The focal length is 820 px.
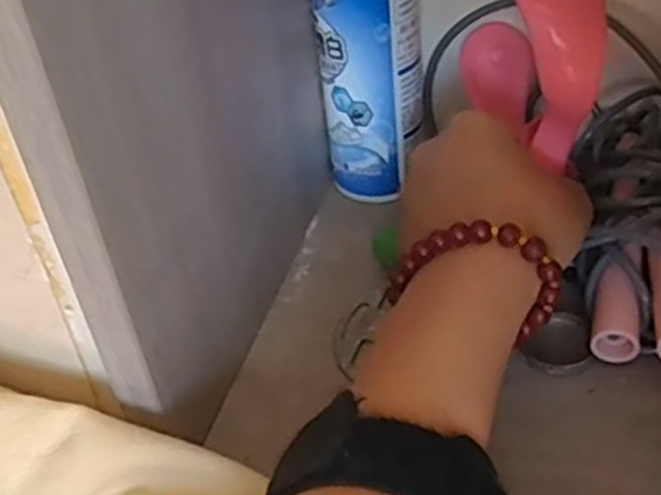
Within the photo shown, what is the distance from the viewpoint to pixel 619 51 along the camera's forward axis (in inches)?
15.54

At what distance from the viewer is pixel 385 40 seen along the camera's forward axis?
372mm

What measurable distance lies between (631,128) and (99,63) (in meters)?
0.28

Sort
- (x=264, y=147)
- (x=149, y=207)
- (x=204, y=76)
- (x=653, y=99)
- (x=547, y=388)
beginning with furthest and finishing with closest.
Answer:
(x=653, y=99), (x=264, y=147), (x=547, y=388), (x=204, y=76), (x=149, y=207)

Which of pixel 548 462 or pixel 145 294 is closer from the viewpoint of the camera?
pixel 145 294

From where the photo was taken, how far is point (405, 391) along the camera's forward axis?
213mm

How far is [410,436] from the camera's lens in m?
0.20

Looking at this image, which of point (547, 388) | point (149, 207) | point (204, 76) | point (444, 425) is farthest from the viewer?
point (547, 388)

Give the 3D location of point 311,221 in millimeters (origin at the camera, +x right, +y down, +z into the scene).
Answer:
(-9, -13, 420)

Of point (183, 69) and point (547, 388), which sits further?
point (547, 388)

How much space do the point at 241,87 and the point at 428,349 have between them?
0.15 metres

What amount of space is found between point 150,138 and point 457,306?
0.355ft

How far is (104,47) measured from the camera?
0.23m

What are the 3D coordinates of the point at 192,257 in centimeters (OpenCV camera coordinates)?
(-4.9, 0.4, 29.7)

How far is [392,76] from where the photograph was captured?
384mm

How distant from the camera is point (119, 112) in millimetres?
243

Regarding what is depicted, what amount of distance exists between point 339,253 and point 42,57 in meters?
0.22

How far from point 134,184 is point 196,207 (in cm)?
4.5

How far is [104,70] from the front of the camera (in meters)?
0.23

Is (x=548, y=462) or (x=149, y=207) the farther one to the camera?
(x=548, y=462)

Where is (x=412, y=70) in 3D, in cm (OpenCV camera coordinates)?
(3.9, -8.3, 38.9)

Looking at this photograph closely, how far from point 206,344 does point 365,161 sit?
14.1cm

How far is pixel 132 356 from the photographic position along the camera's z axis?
0.27 metres
